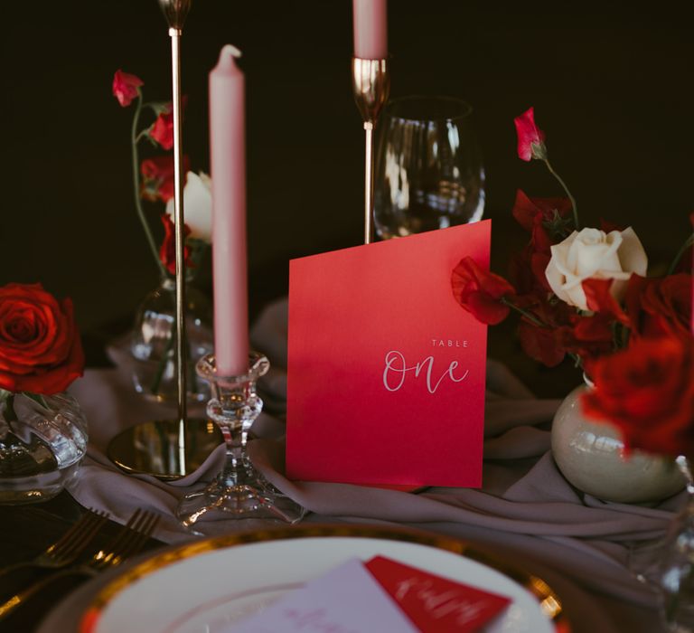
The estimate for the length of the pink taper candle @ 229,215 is 0.180 meters.
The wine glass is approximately 0.079 meters in width.
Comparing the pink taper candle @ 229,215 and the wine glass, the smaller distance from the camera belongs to the pink taper candle.
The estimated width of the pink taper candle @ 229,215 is 0.018 meters.
